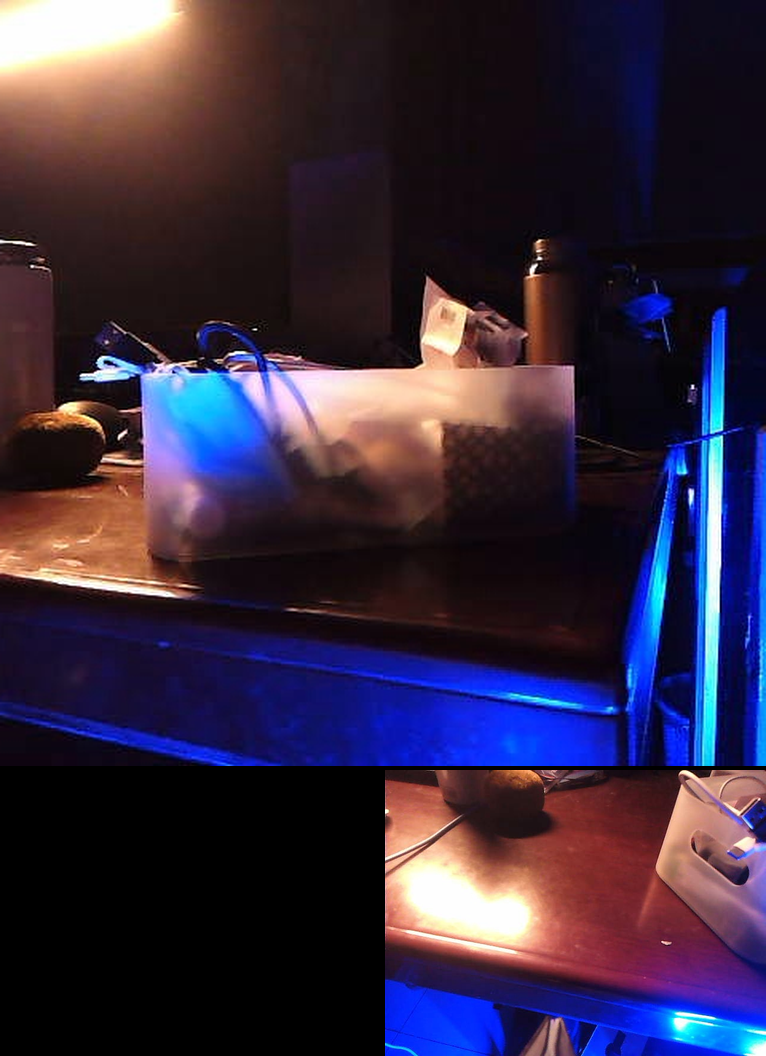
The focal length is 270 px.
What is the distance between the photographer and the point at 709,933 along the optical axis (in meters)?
0.224

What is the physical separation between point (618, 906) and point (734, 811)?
0.362 ft

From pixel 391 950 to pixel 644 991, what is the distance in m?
0.187

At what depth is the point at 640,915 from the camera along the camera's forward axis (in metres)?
0.234

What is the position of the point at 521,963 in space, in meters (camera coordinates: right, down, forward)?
(-0.042, 0.036, 0.194)

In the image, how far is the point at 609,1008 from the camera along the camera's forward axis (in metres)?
0.196

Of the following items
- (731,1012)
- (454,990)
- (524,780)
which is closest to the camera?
(731,1012)

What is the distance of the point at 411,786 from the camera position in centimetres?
37.7

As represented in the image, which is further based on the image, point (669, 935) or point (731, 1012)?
point (669, 935)

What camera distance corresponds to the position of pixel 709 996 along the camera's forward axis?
0.185 metres

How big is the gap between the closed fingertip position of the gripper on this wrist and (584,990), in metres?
0.098

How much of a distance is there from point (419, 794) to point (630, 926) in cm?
33.9

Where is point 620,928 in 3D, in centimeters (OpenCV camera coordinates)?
(3.3, 1.2, 22.3)

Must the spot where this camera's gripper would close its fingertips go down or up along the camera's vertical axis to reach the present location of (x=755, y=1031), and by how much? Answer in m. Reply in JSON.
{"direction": "down", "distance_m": 0.041}

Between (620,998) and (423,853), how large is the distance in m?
0.237

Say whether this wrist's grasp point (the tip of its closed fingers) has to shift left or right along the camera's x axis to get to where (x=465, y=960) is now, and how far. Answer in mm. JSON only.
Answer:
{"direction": "left", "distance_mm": 74}

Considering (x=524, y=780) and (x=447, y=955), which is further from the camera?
(x=524, y=780)

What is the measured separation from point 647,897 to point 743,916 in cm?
8.0

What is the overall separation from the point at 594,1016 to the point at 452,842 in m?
0.232

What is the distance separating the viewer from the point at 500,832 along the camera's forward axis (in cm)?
31.3

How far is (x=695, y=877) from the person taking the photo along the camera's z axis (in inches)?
8.89

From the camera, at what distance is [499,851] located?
0.287 meters

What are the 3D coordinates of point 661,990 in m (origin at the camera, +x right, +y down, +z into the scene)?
(0.056, 0.053, 0.187)

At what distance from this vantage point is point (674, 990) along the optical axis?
187 mm

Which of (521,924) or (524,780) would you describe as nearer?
(521,924)

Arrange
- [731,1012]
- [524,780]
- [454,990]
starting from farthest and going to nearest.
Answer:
1. [524,780]
2. [454,990]
3. [731,1012]

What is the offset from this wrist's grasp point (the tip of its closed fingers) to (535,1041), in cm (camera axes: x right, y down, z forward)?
(-0.4, 0.1, -1.3)
